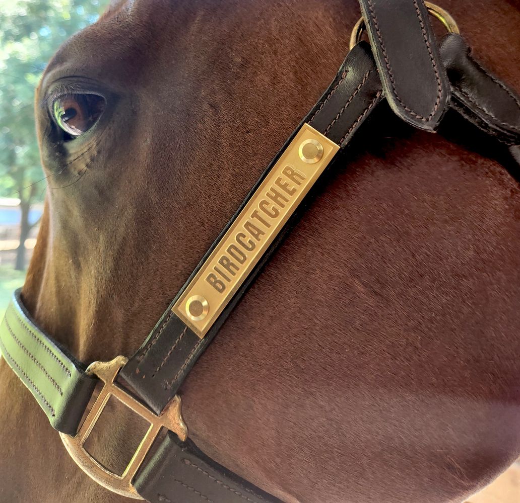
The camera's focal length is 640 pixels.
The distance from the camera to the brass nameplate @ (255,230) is twenty-nine centimetres.
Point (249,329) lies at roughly thirty centimetres from the camera.
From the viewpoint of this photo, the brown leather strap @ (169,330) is thirty-one centimetres away.
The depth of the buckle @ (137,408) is thirty-two centimetres.
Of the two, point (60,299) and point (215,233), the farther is point (60,299).
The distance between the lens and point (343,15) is thirty centimetres.
